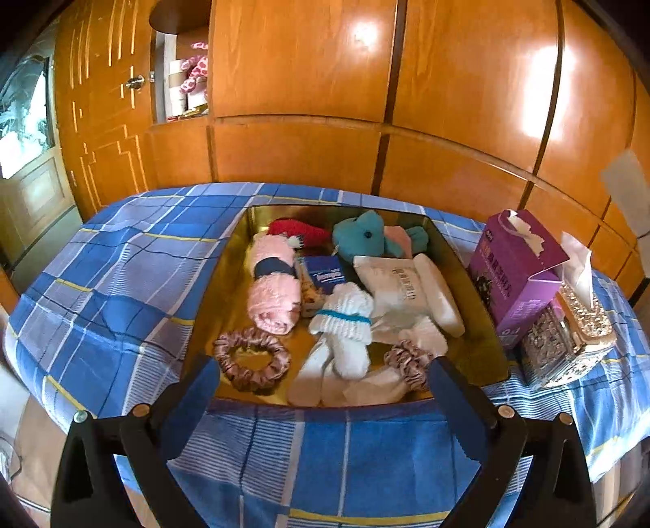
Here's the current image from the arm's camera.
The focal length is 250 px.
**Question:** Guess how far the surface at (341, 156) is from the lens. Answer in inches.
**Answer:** Around 19in.

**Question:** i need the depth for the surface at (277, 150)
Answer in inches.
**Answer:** Approximately 19in.

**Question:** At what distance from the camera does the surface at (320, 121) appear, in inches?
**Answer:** The camera is 17in from the surface at (320, 121).

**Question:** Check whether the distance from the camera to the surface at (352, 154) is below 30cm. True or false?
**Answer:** false

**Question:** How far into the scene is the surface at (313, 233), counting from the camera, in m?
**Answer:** That's 0.33m.

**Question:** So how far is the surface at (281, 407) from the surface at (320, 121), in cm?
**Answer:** About 50cm.

